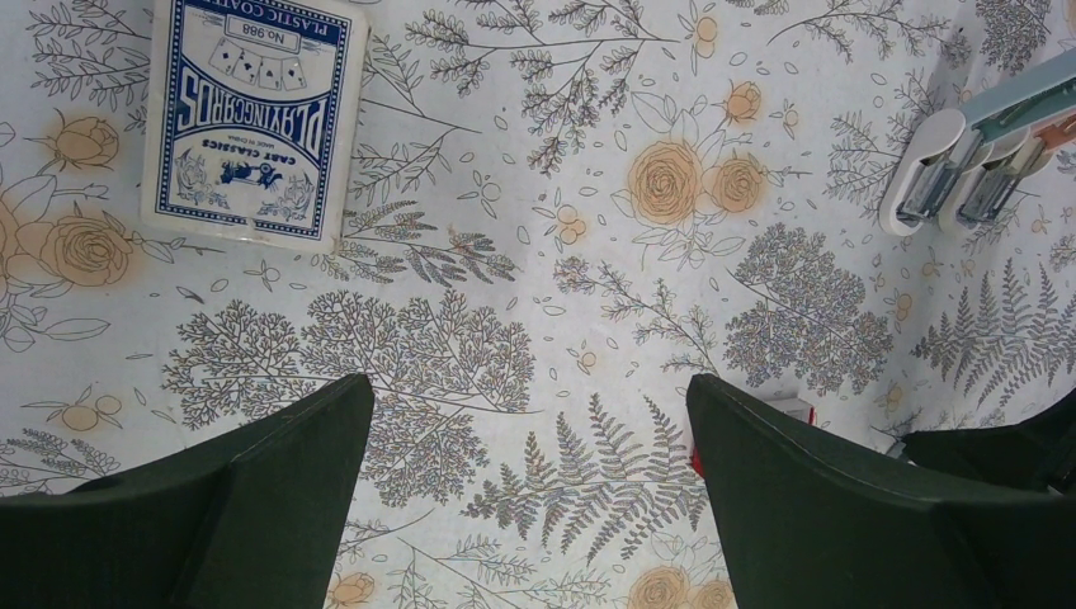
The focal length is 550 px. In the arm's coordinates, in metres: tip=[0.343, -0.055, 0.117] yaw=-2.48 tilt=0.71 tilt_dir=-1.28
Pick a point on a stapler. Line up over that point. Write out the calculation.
Stapler: at (971, 159)
Going straight down, the gripper lands at: (465, 303)
Error right in the image ≈ 0.266 m
Error up in the image ≈ 0.069 m
Image right, in the arm's axes = (cos(yaw), sin(yaw)) = (cos(-2.48), sin(-2.48)) = (-0.789, -0.614)
Image up, in the arm's axes = (-sin(yaw), cos(yaw)) = (0.614, -0.789)
Move = error right × image right + error up × image up = 0.266 × (-0.789, -0.614) + 0.069 × (0.614, -0.789) = (-0.168, -0.218) m
Goal = tip + move = (0.343, -0.055) + (-0.168, -0.218) = (0.175, -0.273) m
Length of the move = √((-0.168)² + (-0.218)²) = 0.275 m
Already lined up (within 0.02 m)? 0.275 ≥ 0.02, so no
